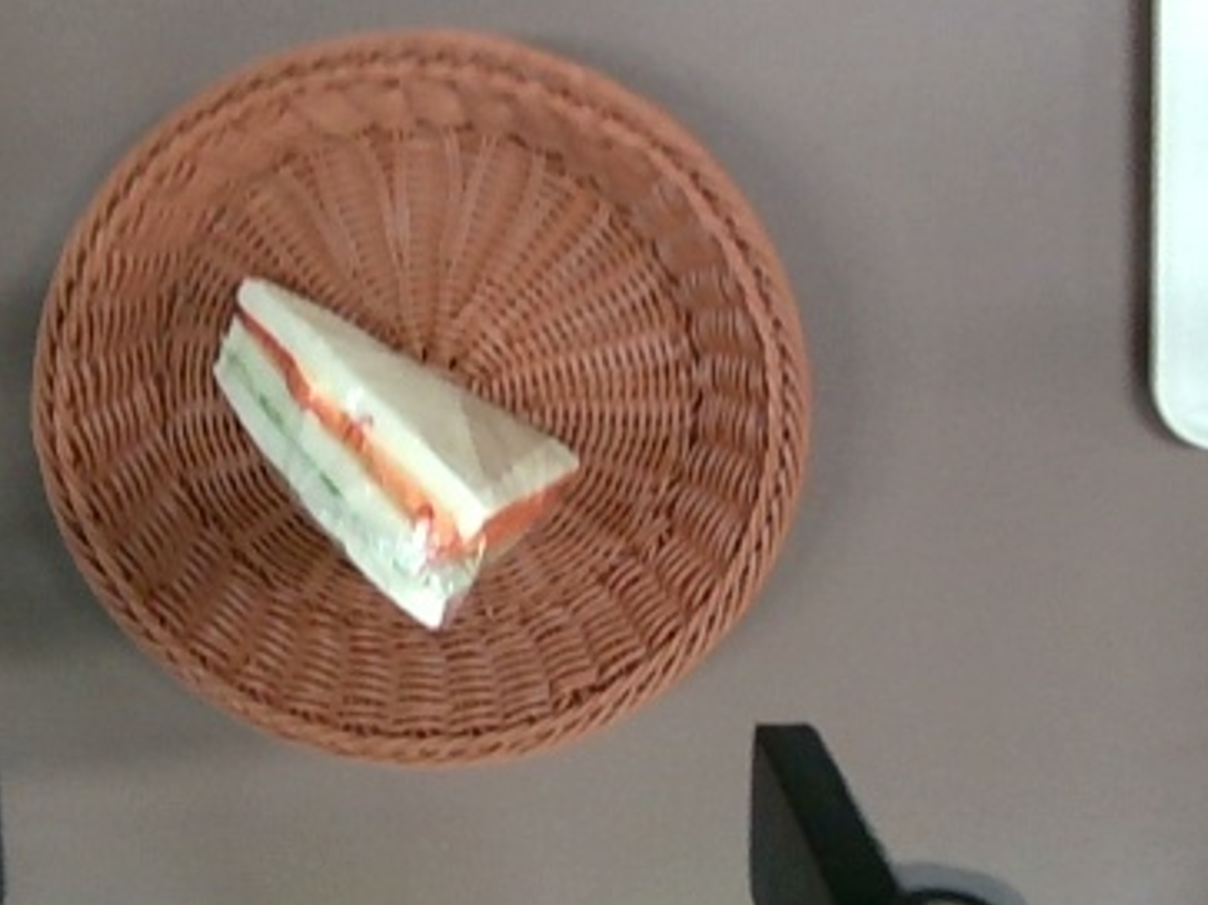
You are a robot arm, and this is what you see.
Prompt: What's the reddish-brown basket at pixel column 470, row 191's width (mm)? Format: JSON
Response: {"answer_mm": 287}

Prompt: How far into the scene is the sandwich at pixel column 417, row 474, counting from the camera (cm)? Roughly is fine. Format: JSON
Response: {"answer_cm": 43}

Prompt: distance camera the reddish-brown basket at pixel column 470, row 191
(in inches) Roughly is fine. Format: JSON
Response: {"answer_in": 20}

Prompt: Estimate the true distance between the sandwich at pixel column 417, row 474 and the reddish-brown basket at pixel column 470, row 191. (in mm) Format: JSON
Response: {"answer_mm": 123}

